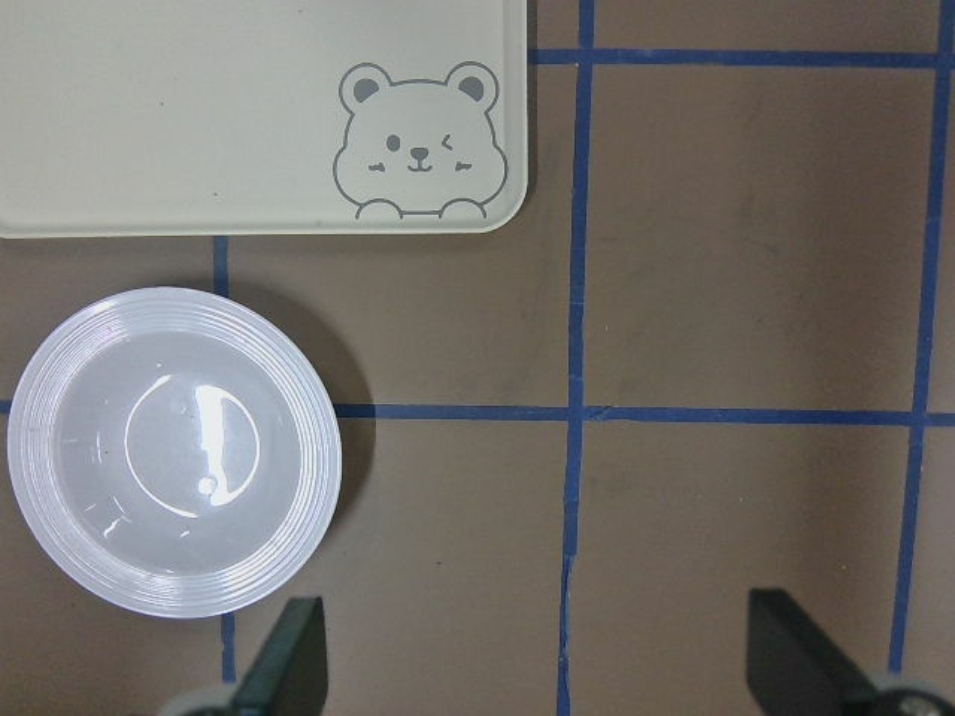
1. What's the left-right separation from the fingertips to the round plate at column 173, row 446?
left 22.8 cm
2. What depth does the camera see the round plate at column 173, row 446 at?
48.3 cm
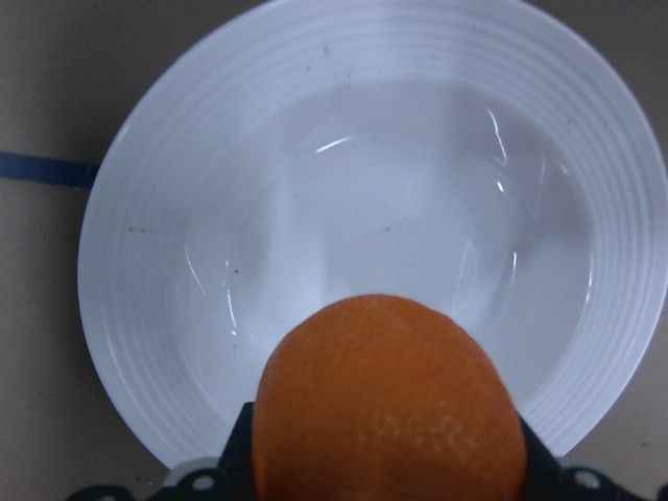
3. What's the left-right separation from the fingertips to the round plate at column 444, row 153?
right 2.8 cm
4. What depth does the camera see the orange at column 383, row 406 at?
10.4 cm
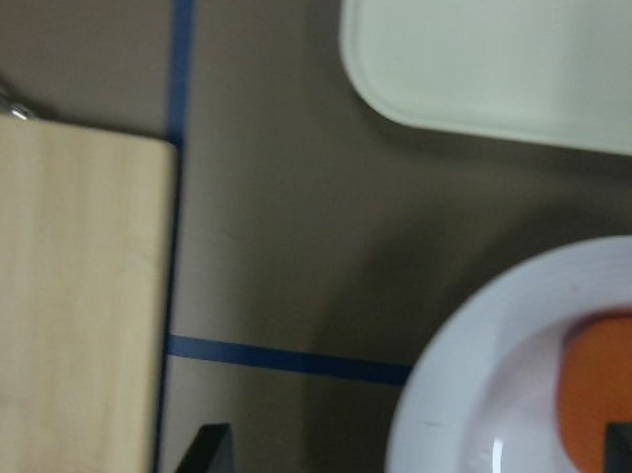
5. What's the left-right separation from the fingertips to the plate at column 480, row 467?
right 4.2 cm
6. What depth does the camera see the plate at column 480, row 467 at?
28.8 cm
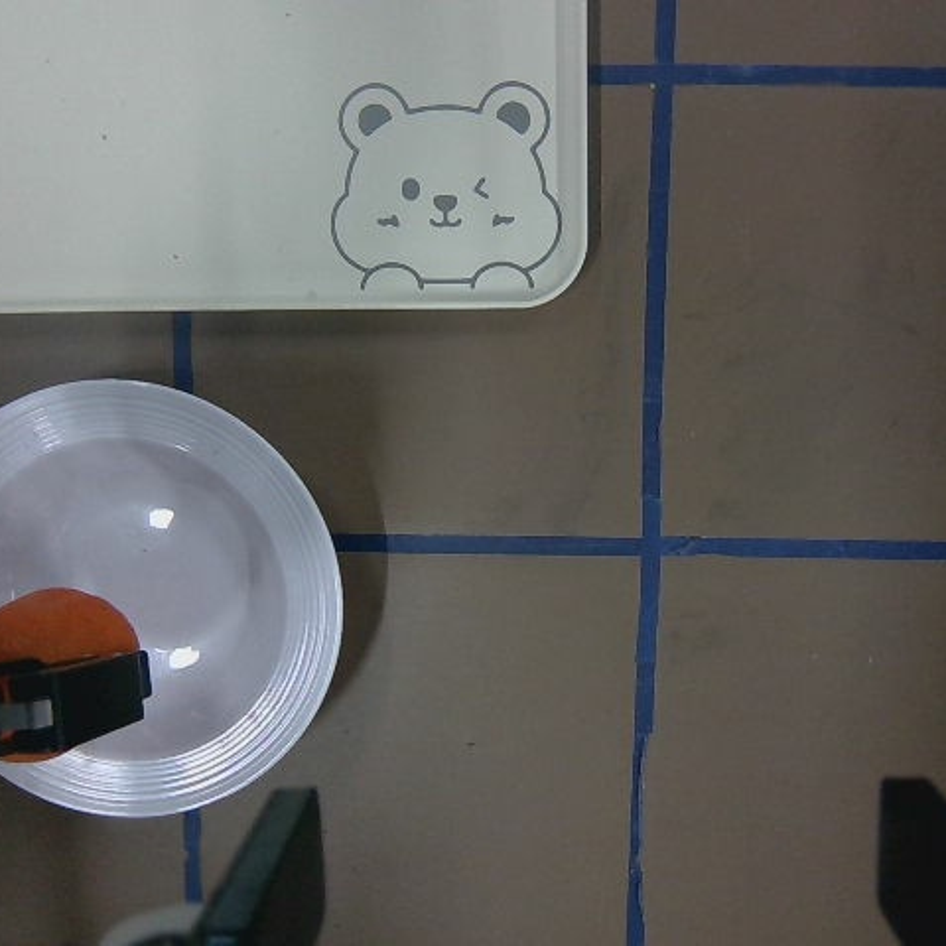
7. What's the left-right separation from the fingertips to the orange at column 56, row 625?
left 21.9 cm
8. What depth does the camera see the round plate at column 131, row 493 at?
47.3 cm
